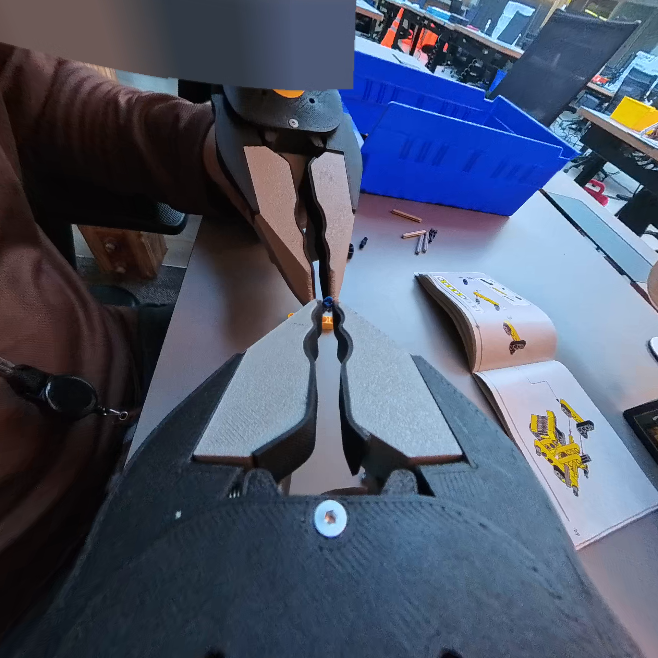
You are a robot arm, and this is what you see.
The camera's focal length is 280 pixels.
[request] Does the spot at (18, 325) appear deeper in the image than the spot at (581, 159)?
A. Yes
B. No
[reply] B.
[request] So how far away from us is the spot at (636, 55) in this picture?
A. 366.5 centimeters
B. 736.3 centimeters
[reply] A.
[request] How far off is the spot at (473, 377) from whoever took this picture?
A. 15.9 centimeters
B. 23.0 centimeters
[reply] B.
[request] How far does the camera sit from the spot at (132, 411)?
A. 11.0 centimeters
B. 16.9 centimeters
C. 26.0 centimeters
D. 7.1 centimeters
[reply] C.
[request] The spot at (17, 248) — depth?
A. 20.3 centimeters
B. 12.3 centimeters
[reply] A.
